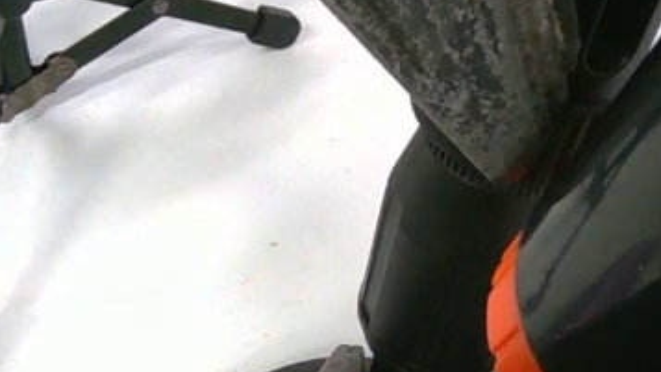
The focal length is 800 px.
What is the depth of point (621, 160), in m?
0.066
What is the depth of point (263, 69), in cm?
32.6
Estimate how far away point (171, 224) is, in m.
0.268
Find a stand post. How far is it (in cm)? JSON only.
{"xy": [430, 263], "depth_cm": 10.1}
